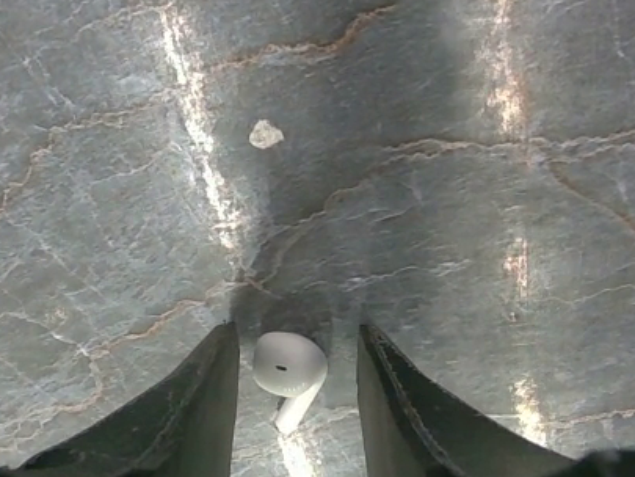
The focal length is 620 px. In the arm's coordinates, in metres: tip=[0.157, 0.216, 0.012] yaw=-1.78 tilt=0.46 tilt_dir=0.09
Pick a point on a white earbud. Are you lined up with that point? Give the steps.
White earbud: pixel (289, 361)
Where the gripper would land: (298, 337)
Gap right in the image ≈ -0.002 m
Gap up in the image ≈ -0.006 m
Image right, in the arm's axes = (cos(yaw), sin(yaw)) = (cos(-1.78), sin(-1.78)) = (-0.208, -0.978)
Image up, in the arm's axes = (-sin(yaw), cos(yaw)) = (0.978, -0.208)
Move = gap right × image right + gap up × image up = -0.002 × (-0.208, -0.978) + (-0.006) × (0.978, -0.208) = (-0.005, 0.003) m
New position = tip + move = (0.157, 0.216) + (-0.005, 0.003) = (0.152, 0.219) m
Length of the move = √((-0.005)² + 0.003²) = 0.006 m
Lined up (within 0.02 m)? 0.006 < 0.02, so yes
